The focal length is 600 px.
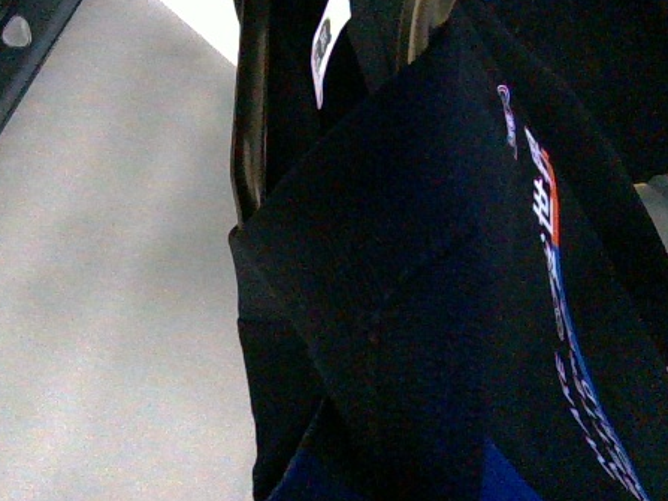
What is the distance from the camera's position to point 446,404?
69 mm

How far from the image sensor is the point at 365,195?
0.242 feet

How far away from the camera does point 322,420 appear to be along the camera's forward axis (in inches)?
2.79

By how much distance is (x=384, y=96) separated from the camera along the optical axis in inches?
2.96

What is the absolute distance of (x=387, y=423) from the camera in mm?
70

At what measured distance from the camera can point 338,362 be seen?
0.073 metres

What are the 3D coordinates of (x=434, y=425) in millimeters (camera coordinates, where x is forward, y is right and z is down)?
(70, 12, 20)

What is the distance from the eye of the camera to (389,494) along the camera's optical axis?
70mm

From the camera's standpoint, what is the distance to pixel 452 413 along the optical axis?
0.227 ft

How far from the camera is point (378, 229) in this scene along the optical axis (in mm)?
72
